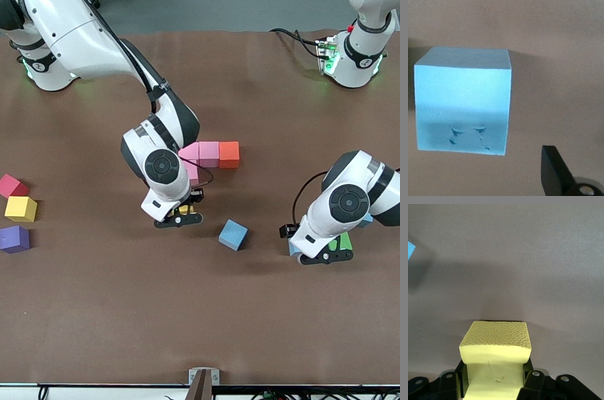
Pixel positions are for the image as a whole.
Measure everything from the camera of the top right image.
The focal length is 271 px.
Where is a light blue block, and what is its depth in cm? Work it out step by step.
Pixel: (462, 108)
Edges: (414, 98), (510, 103)
Size in the image = √((510 − 414)² + (103 − 98)²) = 96 px
Actual size ≈ 6.1 cm
Depth = focal length × actual size / size in the image = 271 × 6.1 / 96 = 17.2 cm
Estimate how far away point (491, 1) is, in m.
0.213
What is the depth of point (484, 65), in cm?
17.5
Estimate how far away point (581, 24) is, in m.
0.214
